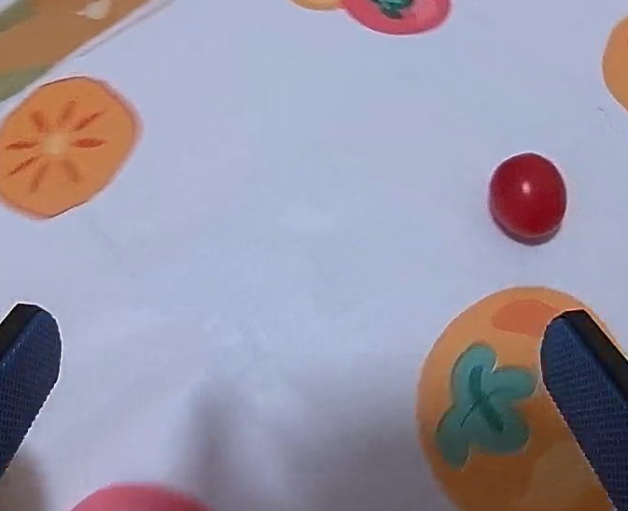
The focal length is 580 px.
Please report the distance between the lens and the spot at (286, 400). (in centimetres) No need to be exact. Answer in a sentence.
Relative to the camera, the spot at (286, 400) sits at a depth of 21 centimetres.

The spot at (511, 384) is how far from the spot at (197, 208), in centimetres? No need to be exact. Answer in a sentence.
The Euclidean distance from the spot at (197, 208) to the spot at (511, 384) measures 15 centimetres.

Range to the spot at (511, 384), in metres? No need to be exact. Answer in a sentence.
Along the camera's viewing axis, the spot at (511, 384) is 0.20 metres out.

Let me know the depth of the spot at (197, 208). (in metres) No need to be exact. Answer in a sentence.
In camera coordinates, the spot at (197, 208) has a depth of 0.24 metres.

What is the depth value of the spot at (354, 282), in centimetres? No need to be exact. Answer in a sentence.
The spot at (354, 282) lies at roughly 22 centimetres from the camera.

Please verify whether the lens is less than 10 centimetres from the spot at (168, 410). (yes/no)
no

